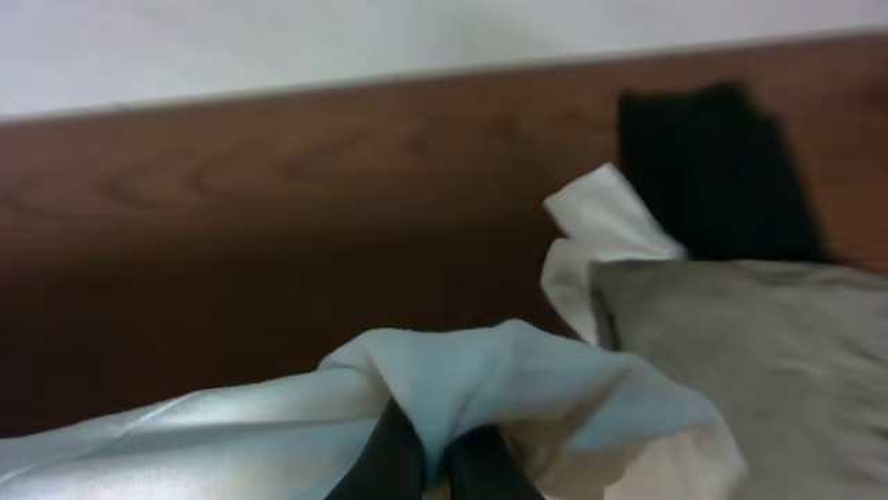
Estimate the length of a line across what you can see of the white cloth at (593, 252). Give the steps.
Actual span ≈ 12.7 cm
Endpoints: (546, 292), (646, 208)
Span in pixels = √((646 - 546)² + (292 - 208)²) = 131 px
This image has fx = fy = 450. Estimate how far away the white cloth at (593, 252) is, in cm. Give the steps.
Depth = focal length × actual span / span in pixels = 450 × 12.7 / 131 = 43.6 cm
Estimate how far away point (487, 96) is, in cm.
49.8
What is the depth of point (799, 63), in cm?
49.4
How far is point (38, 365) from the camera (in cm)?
41.2
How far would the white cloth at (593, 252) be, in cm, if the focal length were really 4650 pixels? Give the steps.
Depth = focal length × actual span / span in pixels = 4650 × 12.7 / 131 = 450.8 cm
